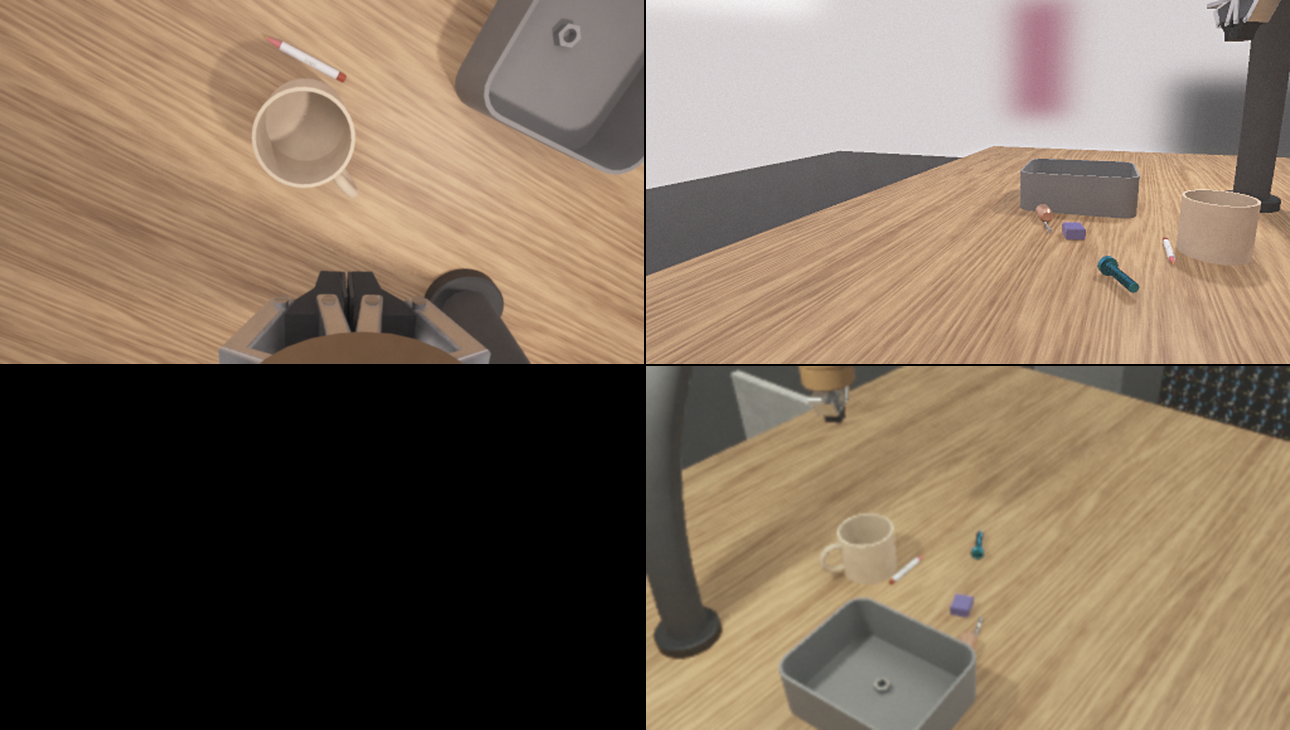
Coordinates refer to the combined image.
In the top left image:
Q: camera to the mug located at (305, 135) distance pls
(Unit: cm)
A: 40.1 cm
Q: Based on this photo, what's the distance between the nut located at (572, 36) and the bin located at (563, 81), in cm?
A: 4.2 cm
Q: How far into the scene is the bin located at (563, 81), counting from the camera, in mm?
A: 388 mm
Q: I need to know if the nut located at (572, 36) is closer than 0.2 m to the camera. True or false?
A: False
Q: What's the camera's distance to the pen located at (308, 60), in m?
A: 0.372 m
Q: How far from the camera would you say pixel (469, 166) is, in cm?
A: 42.0 cm
